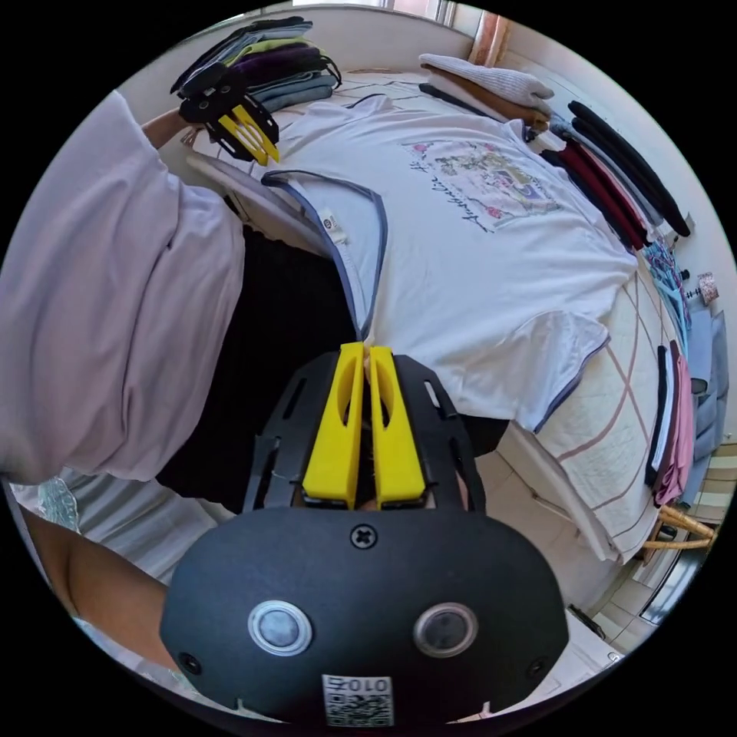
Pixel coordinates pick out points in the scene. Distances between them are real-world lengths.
Going straight from the spot at <509, 352> to the spot at <391, 231> covers 0.19 meters.
The camera is separated from the spot at <391, 231> by 0.22 meters.
The spot at <509, 352> is at a depth of 0.20 meters.
Looking through the camera, the spot at <461, 302> is about 0.20 meters away.
The depth of the spot at <394, 483> is 0.06 meters.
